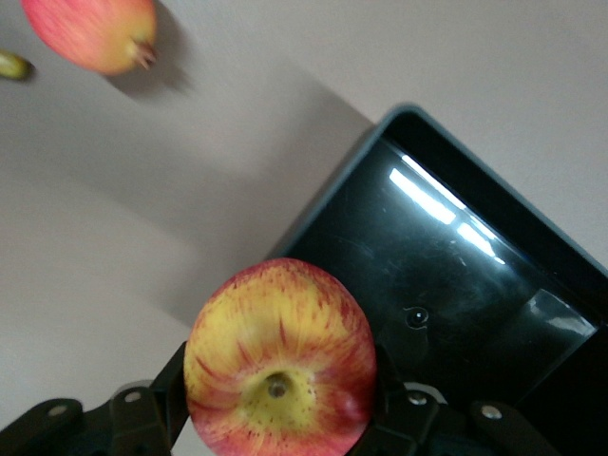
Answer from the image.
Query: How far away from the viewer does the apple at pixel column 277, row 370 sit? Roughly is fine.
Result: 12 centimetres
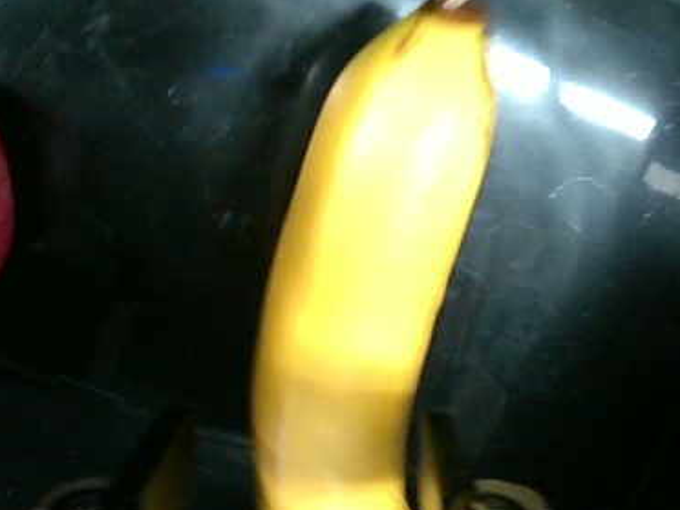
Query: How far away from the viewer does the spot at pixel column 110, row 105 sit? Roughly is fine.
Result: 18 centimetres
